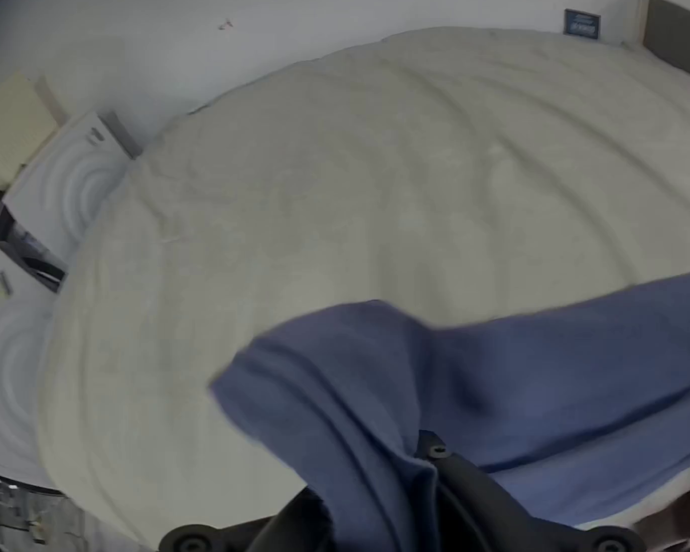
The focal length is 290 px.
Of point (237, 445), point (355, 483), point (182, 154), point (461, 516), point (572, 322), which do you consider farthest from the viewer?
point (182, 154)

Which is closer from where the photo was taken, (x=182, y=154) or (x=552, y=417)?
(x=552, y=417)

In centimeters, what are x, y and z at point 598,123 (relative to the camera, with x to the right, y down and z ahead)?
(33.5, -23.3, 25.5)

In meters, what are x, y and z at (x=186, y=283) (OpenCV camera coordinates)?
(-0.183, 0.005, 0.302)

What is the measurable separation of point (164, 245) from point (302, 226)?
237 mm

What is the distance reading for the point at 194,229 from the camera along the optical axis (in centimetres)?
35.4

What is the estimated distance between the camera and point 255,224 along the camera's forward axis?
31.0cm

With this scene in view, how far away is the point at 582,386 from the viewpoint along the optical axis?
0.408 ft

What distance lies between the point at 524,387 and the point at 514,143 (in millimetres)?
268

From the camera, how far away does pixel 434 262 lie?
0.215 meters

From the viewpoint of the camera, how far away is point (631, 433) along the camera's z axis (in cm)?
9.5

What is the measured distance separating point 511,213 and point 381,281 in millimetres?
130

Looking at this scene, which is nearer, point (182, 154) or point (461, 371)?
point (461, 371)

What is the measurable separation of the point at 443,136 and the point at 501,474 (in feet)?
1.077

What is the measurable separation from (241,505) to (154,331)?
0.698 ft

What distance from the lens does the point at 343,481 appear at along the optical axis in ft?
0.220

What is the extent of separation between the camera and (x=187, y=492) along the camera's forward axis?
7.12 inches

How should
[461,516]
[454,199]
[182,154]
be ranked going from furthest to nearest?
[182,154] → [454,199] → [461,516]

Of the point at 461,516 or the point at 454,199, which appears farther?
the point at 454,199

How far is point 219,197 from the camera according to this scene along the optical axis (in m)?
0.374

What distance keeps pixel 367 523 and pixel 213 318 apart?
24.4cm

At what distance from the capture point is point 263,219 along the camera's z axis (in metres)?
0.310

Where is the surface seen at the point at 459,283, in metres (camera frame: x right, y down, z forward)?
(0.084, 0.005, 0.199)
